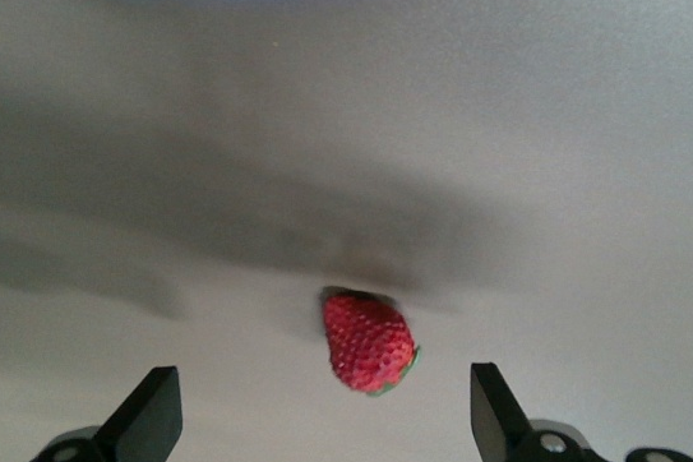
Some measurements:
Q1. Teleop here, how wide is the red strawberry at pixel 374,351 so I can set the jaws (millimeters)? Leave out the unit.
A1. 29

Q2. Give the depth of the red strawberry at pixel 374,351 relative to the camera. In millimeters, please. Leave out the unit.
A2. 172

